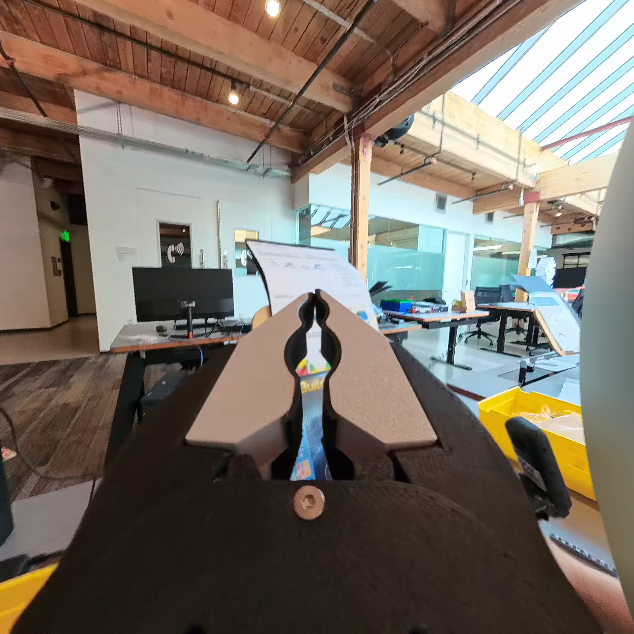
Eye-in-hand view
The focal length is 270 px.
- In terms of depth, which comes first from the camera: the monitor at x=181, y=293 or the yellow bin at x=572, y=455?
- Pretty sure it's the yellow bin.
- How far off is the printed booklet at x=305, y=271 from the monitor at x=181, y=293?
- Roughly 1.21 metres in a straight line.
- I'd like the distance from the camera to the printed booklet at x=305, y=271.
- The camera is 0.64 metres from the printed booklet at x=305, y=271.
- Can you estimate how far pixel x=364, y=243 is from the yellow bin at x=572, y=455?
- Roughly 3.27 metres.
